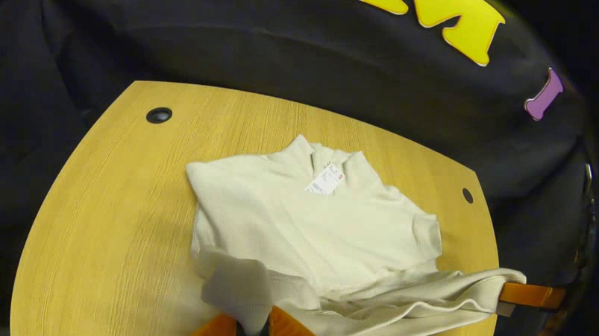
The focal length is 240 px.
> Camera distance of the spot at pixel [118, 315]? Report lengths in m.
0.185
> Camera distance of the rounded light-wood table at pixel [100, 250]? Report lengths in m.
0.232
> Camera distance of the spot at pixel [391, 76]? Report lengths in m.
0.472
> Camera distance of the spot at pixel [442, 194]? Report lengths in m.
0.510
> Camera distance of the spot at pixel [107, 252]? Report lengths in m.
0.234
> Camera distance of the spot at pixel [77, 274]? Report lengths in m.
0.195
